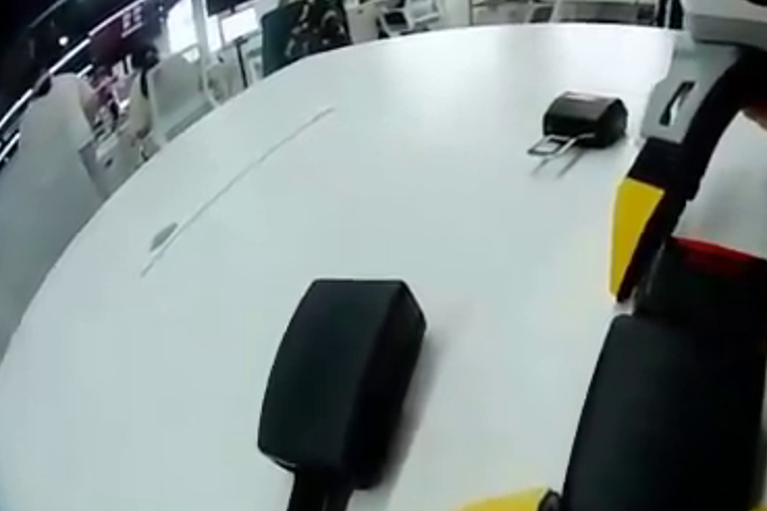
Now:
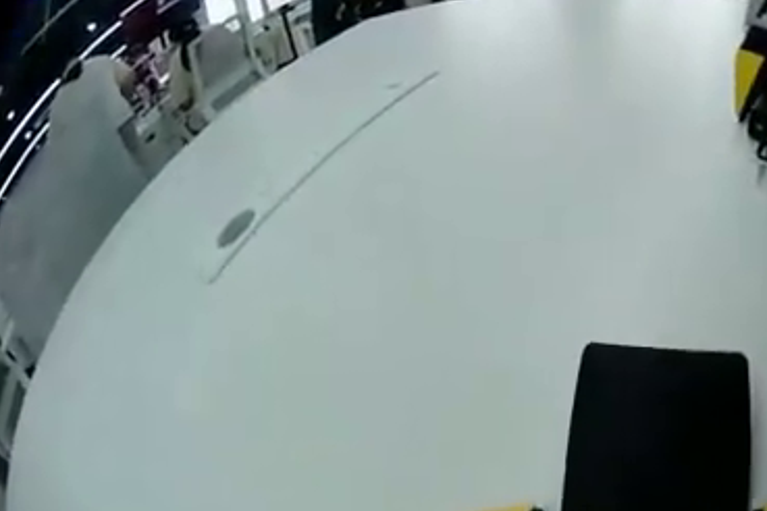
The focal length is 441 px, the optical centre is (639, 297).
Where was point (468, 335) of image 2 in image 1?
[285, 286]
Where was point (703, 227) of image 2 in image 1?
[472, 202]
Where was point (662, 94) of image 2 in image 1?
[495, 107]
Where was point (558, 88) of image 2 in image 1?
[415, 110]
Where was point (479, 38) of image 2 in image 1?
[378, 72]
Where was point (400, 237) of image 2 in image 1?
[265, 226]
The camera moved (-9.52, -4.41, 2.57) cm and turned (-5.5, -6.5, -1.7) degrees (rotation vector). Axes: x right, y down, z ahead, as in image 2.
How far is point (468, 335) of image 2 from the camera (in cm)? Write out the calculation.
In image 1: (285, 286)
Lens distortion: too large to triangulate
Estimated depth ≈ 16.9 cm
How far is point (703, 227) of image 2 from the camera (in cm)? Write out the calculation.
In image 1: (472, 202)
Lens distortion: too large to triangulate
Estimated depth ≈ 20.6 cm
